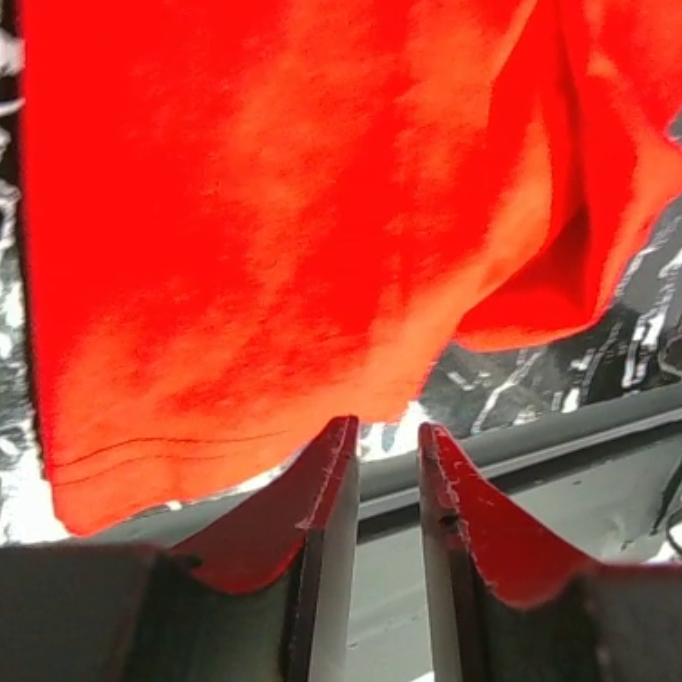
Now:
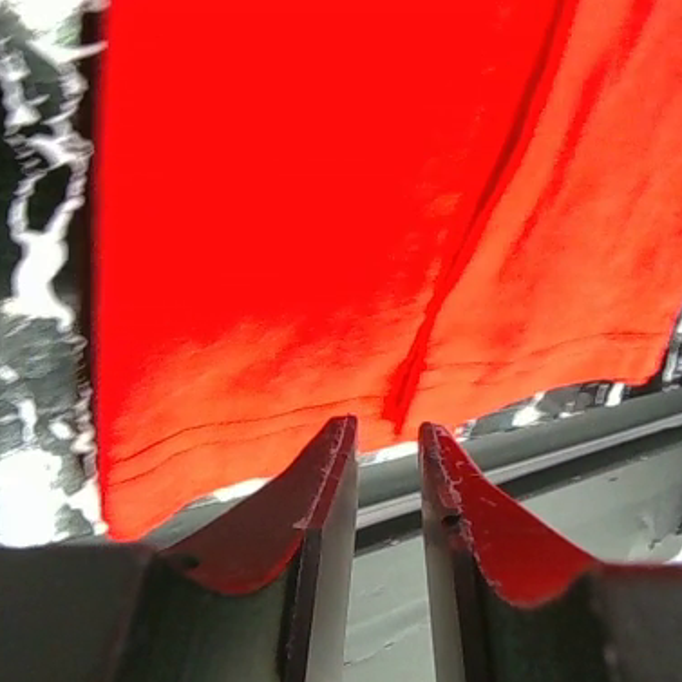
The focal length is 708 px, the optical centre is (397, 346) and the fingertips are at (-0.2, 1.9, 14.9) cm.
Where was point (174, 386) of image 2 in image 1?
[115, 399]
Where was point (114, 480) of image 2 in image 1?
[60, 481]
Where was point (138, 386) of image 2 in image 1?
[77, 398]
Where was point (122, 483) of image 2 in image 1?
[67, 485]
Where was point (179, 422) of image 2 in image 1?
[124, 433]
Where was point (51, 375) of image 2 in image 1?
out of view
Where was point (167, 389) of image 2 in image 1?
[108, 402]
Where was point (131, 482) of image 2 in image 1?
[77, 483]
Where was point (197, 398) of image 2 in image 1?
[141, 412]
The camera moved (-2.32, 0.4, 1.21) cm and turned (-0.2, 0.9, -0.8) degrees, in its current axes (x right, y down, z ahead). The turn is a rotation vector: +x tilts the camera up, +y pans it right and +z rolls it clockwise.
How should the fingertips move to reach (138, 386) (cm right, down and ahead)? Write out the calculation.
In image 1: (77, 398)
Lens distortion: small
With the camera's turn undone = (77, 398) rotated by (0.2, -0.9, 0.8) degrees = (63, 391)
Shift in x = 63 - 138 = -75 px
Pixels from centre = 63 - 397 = -334 px
Depth = (focal length * move right - pixels from centre * move ahead) / shift = (708 * (-2.32) - (-334) * 1.21) / (-75) = (-1642.56 - (-404.14)) / (-75) = -1238.42 / (-75) = 16.5 cm
Right of the camera = (x - centre x) * depth / focal length = (138 - 397) * 16.5 / 708 = -6.0 cm
Down from the camera = (y - centre y) * depth / focal length = (386 - 346) * 16.5 / 708 = 0.9 cm
From the fingertips = (right, down, depth) - fingertips = (-6.0, 0.9, 16.5) - (-0.2, 1.9, 14.9) = (-5.8, -1.0, 1.6) cm
Between the fingers? no
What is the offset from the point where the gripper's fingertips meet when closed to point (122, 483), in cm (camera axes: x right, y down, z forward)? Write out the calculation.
In image 1: (67, 485)
Lens distortion: small
With the camera's turn undone = (67, 485) rotated by (0.2, -0.9, 0.8) degrees = (52, 479)
Shift in x = 52 - 122 = -70 px
Pixels from centre = 52 - 397 = -345 px
Depth = (focal length * move right - pixels from centre * move ahead) / shift = (708 * (-2.32) - (-345) * 1.21) / (-70) = (-1642.56 - (-417.45)) / (-70) = -1225.11 / (-70) = 17.5 cm
Right of the camera = (x - centre x) * depth / focal length = (122 - 397) * 17.5 / 708 = -6.8 cm
Down from the camera = (y - centre y) * depth / focal length = (483 - 346) * 17.5 / 708 = 3.4 cm
From the fingertips = (right, down, depth) - fingertips = (-6.8, 3.4, 17.5) - (-0.2, 1.9, 14.9) = (-6.6, 1.5, 2.6) cm
Between the fingers? no
